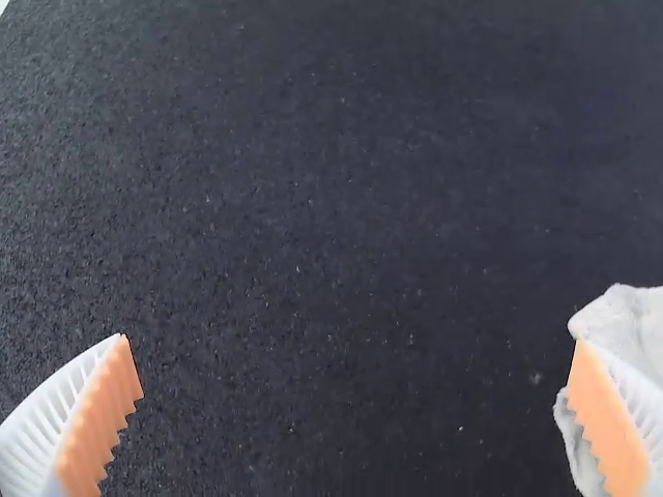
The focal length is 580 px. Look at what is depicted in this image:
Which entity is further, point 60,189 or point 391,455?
point 60,189

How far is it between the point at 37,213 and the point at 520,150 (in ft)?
0.727

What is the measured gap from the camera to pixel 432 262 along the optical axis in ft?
0.722

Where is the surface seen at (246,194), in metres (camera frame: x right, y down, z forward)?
(-0.045, -0.026, 0.227)

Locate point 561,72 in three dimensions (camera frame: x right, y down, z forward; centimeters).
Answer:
(11.5, -10.4, 28.7)

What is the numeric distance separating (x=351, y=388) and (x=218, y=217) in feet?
0.279

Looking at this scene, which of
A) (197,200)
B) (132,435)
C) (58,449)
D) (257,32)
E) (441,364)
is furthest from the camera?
(257,32)

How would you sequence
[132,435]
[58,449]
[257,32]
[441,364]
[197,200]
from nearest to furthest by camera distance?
[58,449] → [132,435] → [441,364] → [197,200] → [257,32]

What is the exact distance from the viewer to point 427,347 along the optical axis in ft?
0.667

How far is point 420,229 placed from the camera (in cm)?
22.7

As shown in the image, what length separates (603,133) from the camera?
0.268m

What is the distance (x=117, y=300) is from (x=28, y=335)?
1.68 inches

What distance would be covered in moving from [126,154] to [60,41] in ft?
0.370

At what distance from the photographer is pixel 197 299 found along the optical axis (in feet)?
0.666

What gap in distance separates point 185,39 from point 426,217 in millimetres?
159

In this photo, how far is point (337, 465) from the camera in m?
0.180

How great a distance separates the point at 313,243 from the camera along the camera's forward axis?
219 mm

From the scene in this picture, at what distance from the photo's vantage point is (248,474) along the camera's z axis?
175mm

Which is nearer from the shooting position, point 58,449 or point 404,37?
point 58,449

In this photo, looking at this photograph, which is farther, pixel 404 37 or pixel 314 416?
pixel 404 37

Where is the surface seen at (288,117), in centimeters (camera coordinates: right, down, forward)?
(-3.1, -6.3, 24.8)

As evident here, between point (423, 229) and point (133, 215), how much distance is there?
4.64 inches

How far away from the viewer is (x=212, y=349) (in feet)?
0.639
